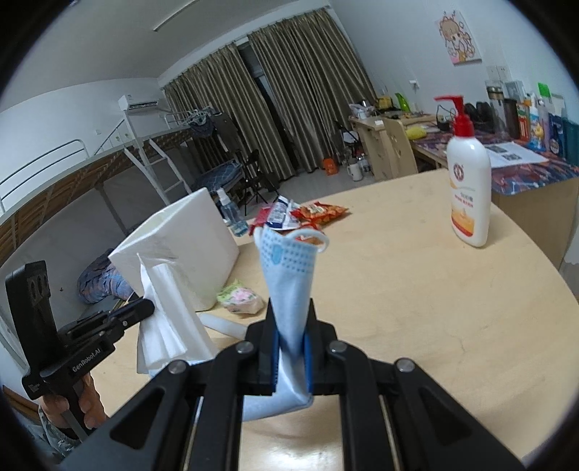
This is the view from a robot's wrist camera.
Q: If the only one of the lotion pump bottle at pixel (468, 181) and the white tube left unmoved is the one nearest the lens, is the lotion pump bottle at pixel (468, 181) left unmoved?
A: yes
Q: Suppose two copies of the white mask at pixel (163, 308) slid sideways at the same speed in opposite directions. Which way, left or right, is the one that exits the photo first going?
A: left
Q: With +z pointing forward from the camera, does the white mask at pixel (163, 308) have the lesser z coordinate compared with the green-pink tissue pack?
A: yes
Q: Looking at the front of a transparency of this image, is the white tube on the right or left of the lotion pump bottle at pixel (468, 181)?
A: left
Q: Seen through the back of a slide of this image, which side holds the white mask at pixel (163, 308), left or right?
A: right
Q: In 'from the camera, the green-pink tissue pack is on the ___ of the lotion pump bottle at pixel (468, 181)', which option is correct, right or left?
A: left
